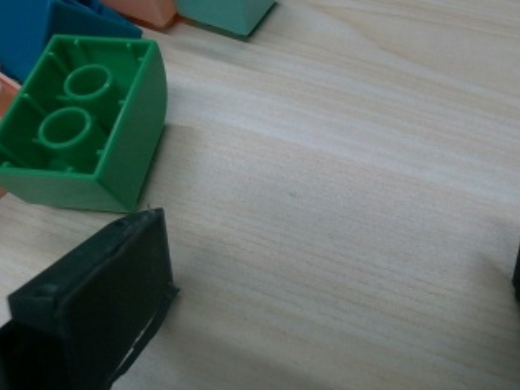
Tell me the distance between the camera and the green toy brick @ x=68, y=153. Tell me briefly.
That's 3.7 inches.
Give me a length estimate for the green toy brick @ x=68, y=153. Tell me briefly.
It comes to about 2.0 inches.
